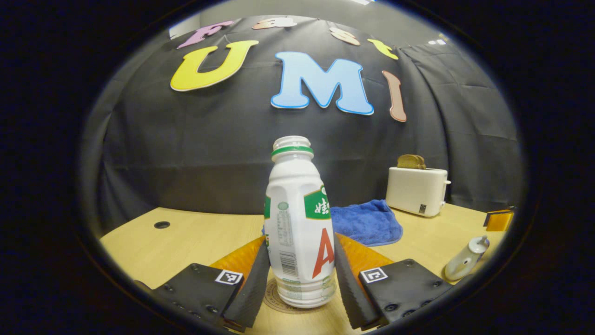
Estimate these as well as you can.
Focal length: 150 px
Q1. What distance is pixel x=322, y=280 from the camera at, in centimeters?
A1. Roughly 9 centimeters.

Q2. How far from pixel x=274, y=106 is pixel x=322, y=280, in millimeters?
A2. 472 millimeters

